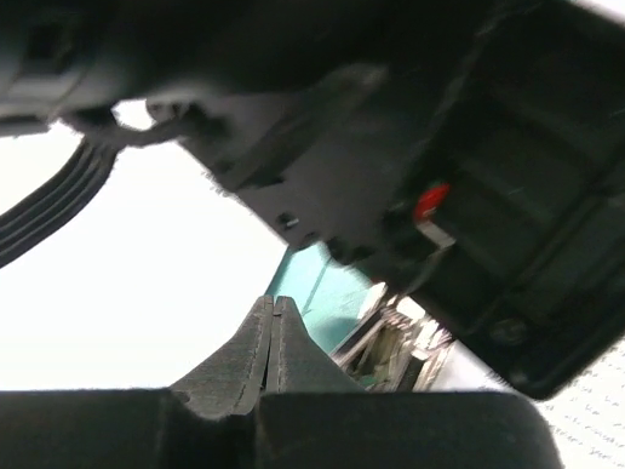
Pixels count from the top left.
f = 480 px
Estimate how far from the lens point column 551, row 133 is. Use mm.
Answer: 61 mm
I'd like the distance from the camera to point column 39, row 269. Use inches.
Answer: 9.8 in
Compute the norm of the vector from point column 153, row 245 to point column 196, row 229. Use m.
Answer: 0.026 m
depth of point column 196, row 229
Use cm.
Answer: 20.2 cm
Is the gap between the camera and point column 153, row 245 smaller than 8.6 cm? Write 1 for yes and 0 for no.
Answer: 0
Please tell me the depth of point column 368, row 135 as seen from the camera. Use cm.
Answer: 5.9 cm
